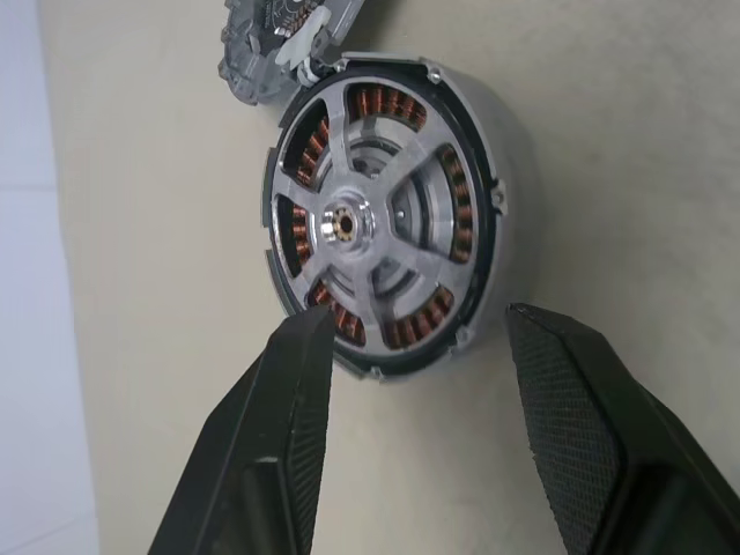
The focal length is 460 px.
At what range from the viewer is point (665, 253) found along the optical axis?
3.98 inches

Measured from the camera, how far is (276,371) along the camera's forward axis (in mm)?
71

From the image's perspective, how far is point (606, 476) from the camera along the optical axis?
0.061m

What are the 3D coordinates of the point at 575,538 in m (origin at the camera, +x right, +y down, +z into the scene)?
(0.032, 0.041, 0.070)

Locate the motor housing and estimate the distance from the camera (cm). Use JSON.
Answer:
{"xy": [386, 213], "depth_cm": 12.0}

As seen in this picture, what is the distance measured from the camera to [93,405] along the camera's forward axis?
550mm

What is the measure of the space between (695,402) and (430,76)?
0.095 metres

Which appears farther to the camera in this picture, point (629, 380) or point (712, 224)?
point (712, 224)

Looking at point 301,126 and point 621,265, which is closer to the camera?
point 621,265

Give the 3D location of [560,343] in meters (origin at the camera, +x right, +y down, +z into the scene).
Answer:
(0.032, 0.011, 0.076)

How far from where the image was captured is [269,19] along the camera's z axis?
0.536 ft

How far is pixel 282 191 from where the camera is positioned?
0.150 metres

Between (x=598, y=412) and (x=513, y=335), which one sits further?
(x=513, y=335)

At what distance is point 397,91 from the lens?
0.118m

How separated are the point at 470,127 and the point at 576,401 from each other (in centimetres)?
6.5

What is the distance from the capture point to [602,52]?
106mm

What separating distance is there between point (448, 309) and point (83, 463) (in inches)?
25.96

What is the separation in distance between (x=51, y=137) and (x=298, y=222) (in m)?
0.517
